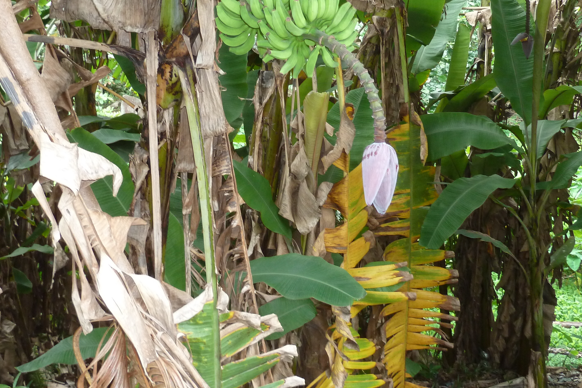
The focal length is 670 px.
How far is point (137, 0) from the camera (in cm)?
192.6
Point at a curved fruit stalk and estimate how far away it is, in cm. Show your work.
Position in the image: (379, 148)
Edge pixels: (334, 36), (386, 210)
Span in pixels = sqrt((386 - 334)**2 + (210 - 36)**2) = 182 px
True span ~ 49.8 cm
Depth = focal length * true span / span in pixels = 670 * 49.8 / 182 = 183.3 cm
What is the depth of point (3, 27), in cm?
155.2
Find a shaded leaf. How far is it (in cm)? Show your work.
Position in the image: (307, 279)
Edge pixels: (250, 265), (365, 293)
Span in pixels = sqrt((365 - 250)**2 + (293 - 265)**2) = 118 px
True span ~ 44.6 cm
Depth = focal length * true span / span in pixels = 670 * 44.6 / 118 = 253.2 cm
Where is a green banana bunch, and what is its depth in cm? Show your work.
Position in the image: (286, 22)
Edge pixels: (217, 15), (355, 26)
Span in pixels = sqrt((355 - 217)**2 + (26 - 15)**2) = 138 px
True span ~ 41.4 cm
Depth = focal length * true span / span in pixels = 670 * 41.4 / 138 = 201.0 cm
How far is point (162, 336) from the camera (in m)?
1.57
